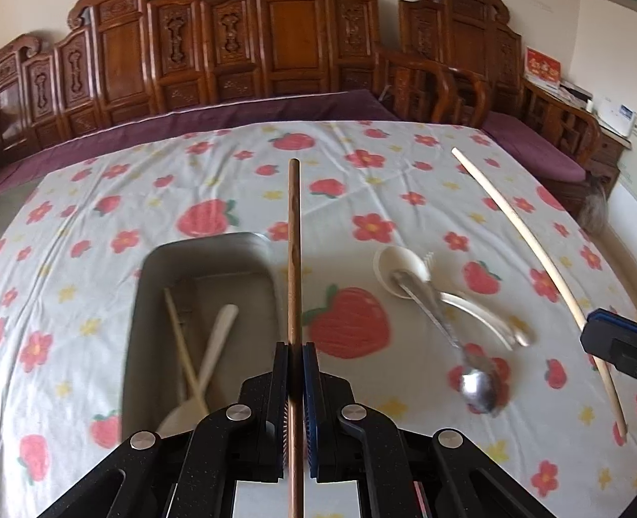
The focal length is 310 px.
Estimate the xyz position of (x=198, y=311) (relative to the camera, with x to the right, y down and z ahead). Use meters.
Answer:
(-0.114, 0.050, 0.278)

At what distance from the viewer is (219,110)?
3.233 ft

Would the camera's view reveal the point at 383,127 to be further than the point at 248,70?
No

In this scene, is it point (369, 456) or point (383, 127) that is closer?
point (369, 456)

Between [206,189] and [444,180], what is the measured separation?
373 mm

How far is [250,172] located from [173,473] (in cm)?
44.6

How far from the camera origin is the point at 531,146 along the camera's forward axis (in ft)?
2.91

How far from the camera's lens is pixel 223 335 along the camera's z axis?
0.827 ft

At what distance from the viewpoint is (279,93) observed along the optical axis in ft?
3.63

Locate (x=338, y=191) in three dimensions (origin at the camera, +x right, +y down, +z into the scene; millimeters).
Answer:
(29, -94, 425)

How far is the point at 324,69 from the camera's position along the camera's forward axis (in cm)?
107.4

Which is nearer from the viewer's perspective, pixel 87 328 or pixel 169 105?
pixel 87 328

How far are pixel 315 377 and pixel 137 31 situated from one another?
1.40 metres

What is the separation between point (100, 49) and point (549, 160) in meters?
1.79

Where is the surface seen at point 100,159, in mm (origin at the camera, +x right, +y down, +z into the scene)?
(-468, -227, 529)

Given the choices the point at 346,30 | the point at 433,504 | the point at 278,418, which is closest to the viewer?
the point at 433,504

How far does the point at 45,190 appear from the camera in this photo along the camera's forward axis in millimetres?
459

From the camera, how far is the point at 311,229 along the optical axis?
0.37 m

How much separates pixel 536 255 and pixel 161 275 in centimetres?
46.9

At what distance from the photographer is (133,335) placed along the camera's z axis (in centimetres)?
20.1

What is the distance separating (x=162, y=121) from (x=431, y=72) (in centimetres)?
91.5

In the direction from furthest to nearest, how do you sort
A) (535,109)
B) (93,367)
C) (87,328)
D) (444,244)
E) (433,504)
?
1. (535,109)
2. (444,244)
3. (87,328)
4. (93,367)
5. (433,504)

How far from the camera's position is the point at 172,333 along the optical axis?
259 mm
